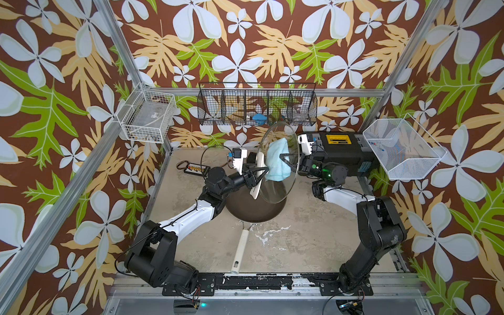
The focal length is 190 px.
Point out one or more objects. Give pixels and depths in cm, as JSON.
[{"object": "black parallel charging board", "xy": [192, 168], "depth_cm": 110.8}, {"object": "black base rail", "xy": [203, 284], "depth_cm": 75.3}, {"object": "dark frying pan", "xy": [249, 210], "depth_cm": 90.7}, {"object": "black tool case", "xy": [353, 149], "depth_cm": 99.9}, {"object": "black wire basket", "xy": [246, 104], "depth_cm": 98.6}]
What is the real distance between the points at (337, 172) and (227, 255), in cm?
56.5
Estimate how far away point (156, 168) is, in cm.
113.1
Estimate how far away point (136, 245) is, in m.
0.45
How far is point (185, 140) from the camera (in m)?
1.23
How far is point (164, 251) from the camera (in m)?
0.43
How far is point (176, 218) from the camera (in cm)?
51.2
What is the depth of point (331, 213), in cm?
96.0
